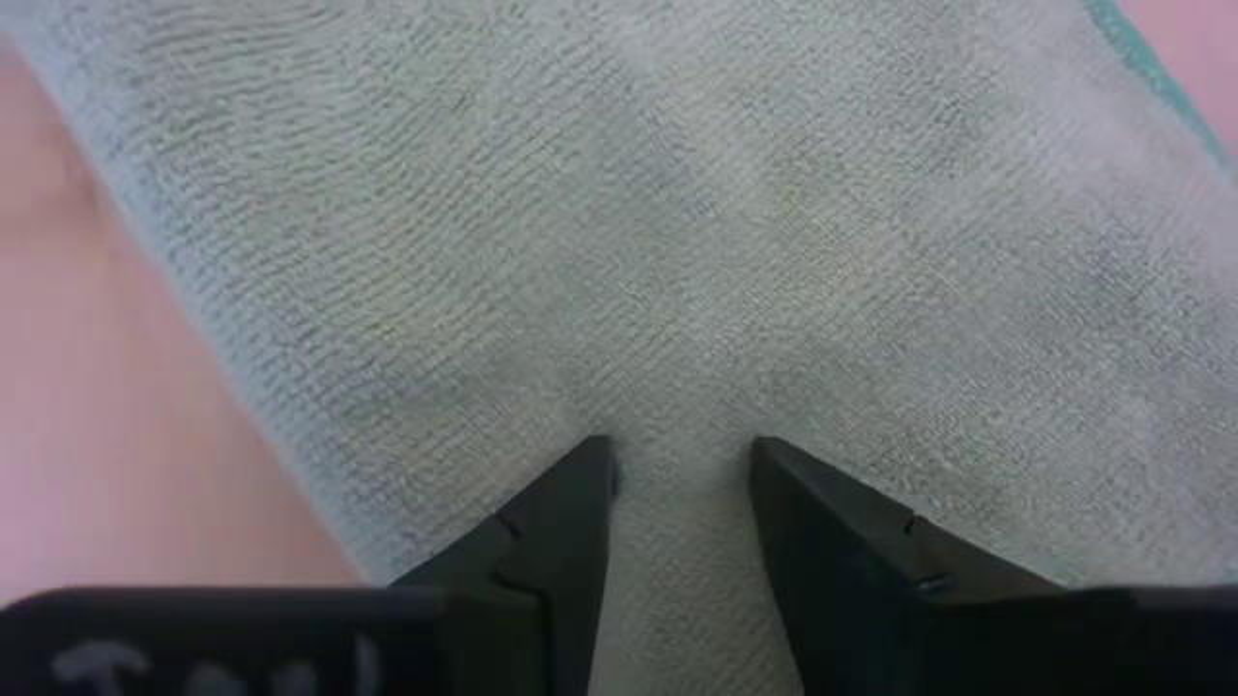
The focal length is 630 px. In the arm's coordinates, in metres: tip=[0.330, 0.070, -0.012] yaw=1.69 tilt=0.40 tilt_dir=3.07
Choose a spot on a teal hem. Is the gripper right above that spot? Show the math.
Teal hem: at (1136, 55)
Where the gripper would land: (680, 458)
Error right in the picture ≈ 0.093 m
Error up in the picture ≈ 0.079 m
Picture right, in the arm's axes = (cos(yaw), sin(yaw)) = (cos(1.69), sin(1.69)) = (-0.119, 0.993)
Picture up, in the arm's axes = (-sin(yaw), cos(yaw)) = (-0.993, -0.119)
Move = error right * picture right + error up * picture up = 0.093 * (-0.119, 0.993) + 0.079 * (-0.993, -0.119) = (-0.090, 0.083) m
Target = tip + move = (0.330, 0.070) + (-0.090, 0.083) = (0.240, 0.153) m
Length of the move = sqrt((-0.090)^2 + 0.083^2) = 0.122 m
Lined up (within 0.02 m)? 0.122 >= 0.02, so no
